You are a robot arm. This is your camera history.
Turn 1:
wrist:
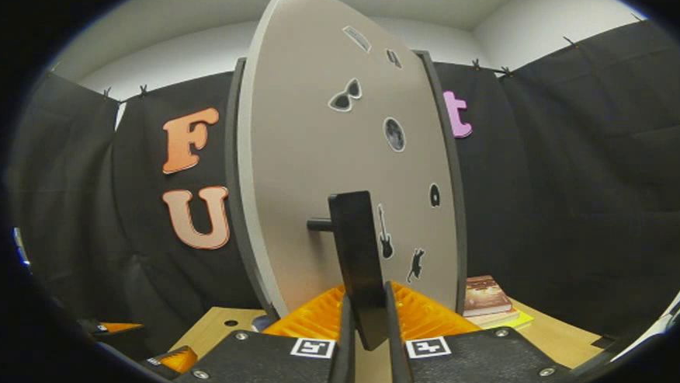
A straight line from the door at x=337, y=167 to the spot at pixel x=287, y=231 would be 5.3 cm long.
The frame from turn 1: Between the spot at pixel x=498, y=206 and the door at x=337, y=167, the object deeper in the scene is the spot at pixel x=498, y=206.
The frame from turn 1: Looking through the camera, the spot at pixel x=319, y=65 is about 14.5 cm away.
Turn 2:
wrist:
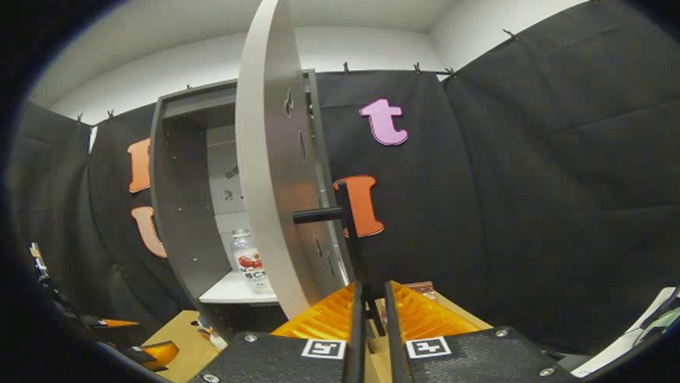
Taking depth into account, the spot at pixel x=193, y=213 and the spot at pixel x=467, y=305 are 117.6 cm apart.
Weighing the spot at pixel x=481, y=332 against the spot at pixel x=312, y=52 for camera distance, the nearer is the spot at pixel x=481, y=332.
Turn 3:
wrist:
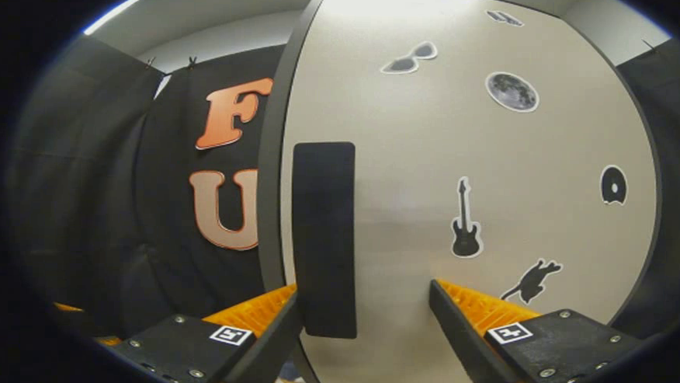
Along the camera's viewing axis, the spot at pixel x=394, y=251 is 14.8 cm out.
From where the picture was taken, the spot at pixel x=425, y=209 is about 14.8 cm away.
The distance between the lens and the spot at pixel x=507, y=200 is 14.0 cm.
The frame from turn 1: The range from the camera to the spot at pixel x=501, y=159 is 80.1 cm.
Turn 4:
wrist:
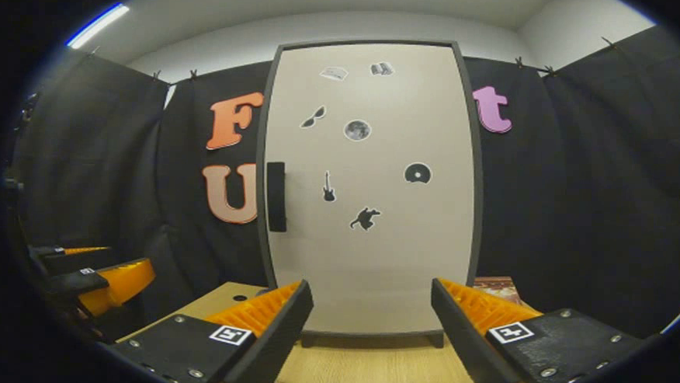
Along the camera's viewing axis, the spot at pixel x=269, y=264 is 31.9 cm out.
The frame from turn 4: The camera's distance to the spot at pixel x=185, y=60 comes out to 93.9 cm.
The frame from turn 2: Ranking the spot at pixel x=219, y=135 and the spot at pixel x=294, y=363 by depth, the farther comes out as the spot at pixel x=219, y=135.
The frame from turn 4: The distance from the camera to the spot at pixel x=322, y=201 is 31.2 cm.
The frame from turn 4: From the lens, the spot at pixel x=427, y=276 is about 29.6 cm away.
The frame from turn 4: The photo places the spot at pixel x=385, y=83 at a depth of 30.9 cm.
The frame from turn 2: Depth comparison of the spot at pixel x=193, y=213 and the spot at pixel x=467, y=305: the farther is the spot at pixel x=467, y=305.
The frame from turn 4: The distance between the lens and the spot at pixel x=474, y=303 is 9.9 cm.
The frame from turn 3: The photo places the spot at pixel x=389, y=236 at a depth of 15.0 cm.
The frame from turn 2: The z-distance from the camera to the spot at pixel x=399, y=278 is 90.8 cm.
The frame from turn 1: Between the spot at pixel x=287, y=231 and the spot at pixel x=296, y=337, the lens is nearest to the spot at pixel x=296, y=337.
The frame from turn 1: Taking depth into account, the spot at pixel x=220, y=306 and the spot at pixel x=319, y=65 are 91.5 cm apart.
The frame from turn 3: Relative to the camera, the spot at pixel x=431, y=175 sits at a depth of 15.0 cm.
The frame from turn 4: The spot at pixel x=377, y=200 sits 30.5 cm from the camera.
